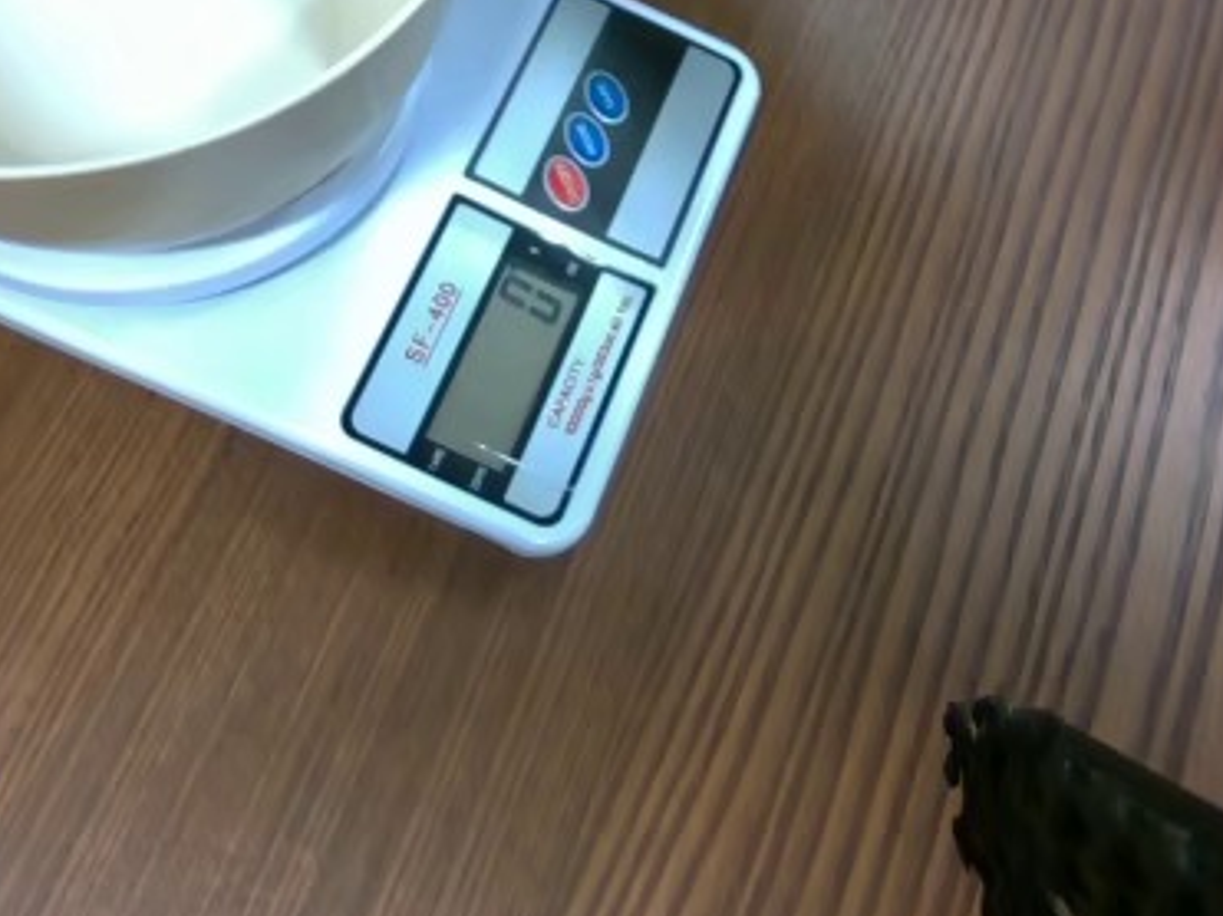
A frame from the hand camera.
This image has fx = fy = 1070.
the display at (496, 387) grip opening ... 2 cm
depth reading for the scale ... 26 cm
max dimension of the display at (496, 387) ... 5 cm
